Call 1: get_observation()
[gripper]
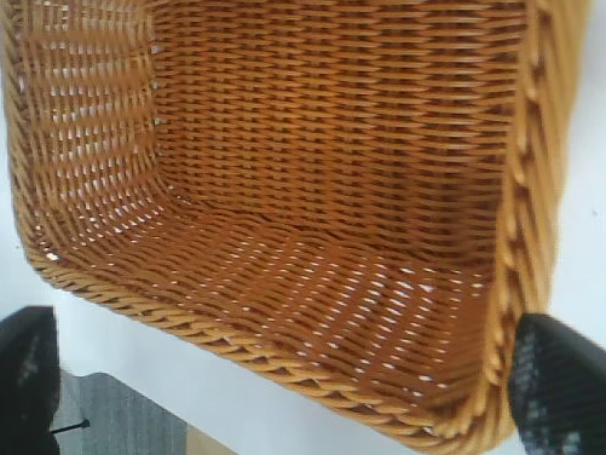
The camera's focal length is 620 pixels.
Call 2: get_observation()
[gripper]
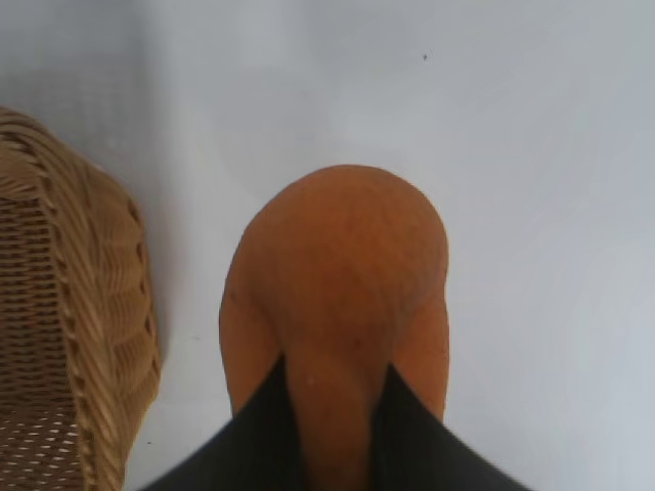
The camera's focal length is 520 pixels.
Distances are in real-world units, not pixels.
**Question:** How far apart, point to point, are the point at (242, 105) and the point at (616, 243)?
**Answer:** 20.1 cm.

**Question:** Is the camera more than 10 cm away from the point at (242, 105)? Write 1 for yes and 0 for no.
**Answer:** 1

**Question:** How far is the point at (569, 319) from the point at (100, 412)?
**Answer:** 21.6 cm.

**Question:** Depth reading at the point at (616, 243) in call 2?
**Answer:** 25.3 cm.

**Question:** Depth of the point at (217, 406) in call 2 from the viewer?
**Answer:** 29.9 cm.

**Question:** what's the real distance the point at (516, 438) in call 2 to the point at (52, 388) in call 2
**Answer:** 26.3 cm.

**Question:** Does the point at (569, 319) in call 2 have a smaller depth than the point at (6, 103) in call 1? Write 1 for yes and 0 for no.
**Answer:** 1

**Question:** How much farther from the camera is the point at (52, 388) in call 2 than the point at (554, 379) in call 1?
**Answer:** 20.5 cm.

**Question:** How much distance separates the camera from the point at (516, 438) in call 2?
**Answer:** 26.8 cm.

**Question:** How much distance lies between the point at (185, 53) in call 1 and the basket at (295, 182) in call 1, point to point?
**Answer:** 10.2 cm.

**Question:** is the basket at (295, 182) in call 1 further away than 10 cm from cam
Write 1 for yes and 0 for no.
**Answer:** 1

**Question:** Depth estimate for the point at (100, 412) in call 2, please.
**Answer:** 20.8 cm.

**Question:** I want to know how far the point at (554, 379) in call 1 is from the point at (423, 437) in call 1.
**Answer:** 10.8 cm.

